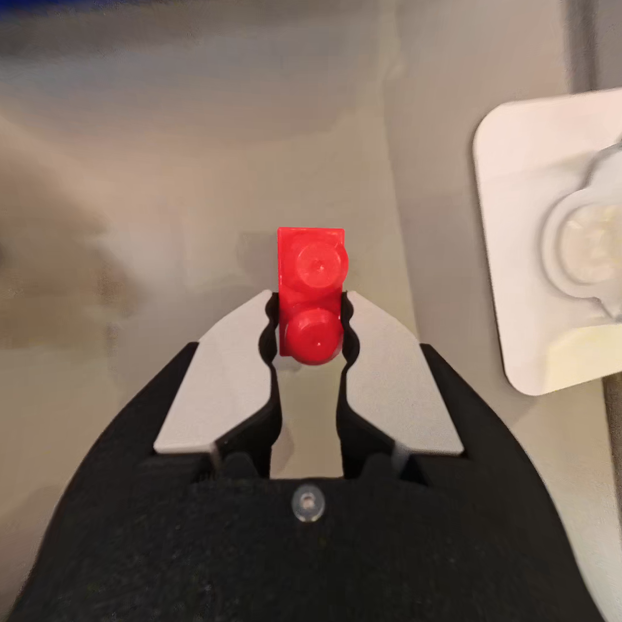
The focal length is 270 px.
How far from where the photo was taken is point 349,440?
0.074 m

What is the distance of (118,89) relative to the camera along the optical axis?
0.168 meters

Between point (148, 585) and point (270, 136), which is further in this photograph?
point (270, 136)

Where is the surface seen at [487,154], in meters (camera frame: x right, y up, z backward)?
(0.132, 0.117, -0.203)

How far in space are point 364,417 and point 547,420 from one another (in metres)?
0.257

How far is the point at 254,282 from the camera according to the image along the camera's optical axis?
189 mm

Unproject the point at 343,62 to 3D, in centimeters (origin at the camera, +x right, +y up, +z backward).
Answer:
(2.2, 16.9, -18.7)

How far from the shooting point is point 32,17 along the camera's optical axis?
0.159 meters

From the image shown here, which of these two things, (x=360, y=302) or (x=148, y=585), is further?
(x=360, y=302)

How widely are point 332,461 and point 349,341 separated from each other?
0.473ft

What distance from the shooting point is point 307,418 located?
0.200 meters

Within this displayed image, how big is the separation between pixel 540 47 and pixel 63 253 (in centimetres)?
36.8

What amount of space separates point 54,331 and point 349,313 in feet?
0.617

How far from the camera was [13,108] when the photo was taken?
161 mm

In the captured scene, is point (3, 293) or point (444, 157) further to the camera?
point (444, 157)

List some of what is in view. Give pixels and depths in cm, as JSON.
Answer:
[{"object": "red block", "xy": [312, 292], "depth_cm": 11.6}]

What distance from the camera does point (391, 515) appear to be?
47mm

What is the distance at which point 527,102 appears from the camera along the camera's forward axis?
0.204 meters
